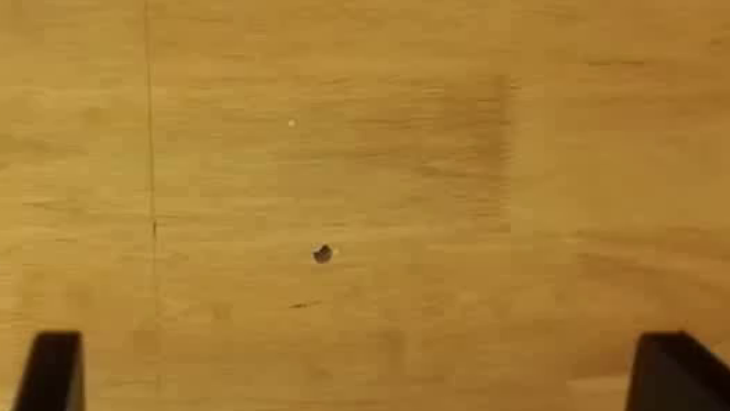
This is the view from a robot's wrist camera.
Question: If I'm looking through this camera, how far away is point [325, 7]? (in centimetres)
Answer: Approximately 46.6 cm

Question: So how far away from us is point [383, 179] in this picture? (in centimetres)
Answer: Approximately 48.6 cm

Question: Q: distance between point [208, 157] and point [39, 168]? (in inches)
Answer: Approximately 3.1 in

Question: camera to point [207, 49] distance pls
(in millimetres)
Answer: Approximately 460 mm

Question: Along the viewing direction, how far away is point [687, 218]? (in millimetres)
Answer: Approximately 513 mm

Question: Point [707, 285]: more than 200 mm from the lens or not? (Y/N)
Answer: Y

